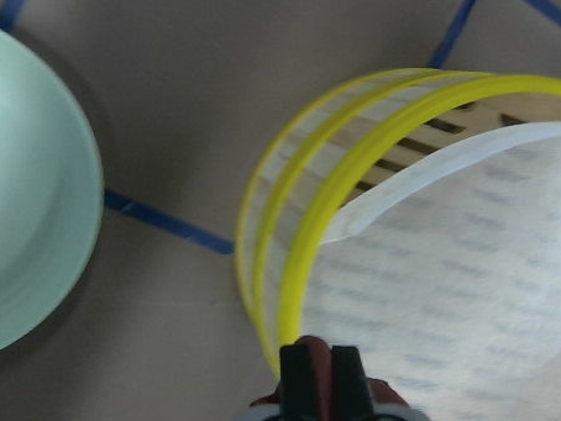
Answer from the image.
[INFO] the spot at [339, 214] depth from viewpoint (inches): 9.6
[INFO] lens-to-spot at [30, 17] distance (inches): 11.8
[INFO] depth to the spot at [75, 395] (inches): 14.3
[INFO] the spot at [339, 214] to the spot at [221, 146] dist (inches): 5.3
[INFO] the spot at [221, 146] distance from lens (inches): 13.9
[INFO] distance from camera to the spot at [182, 108] (inches): 13.4
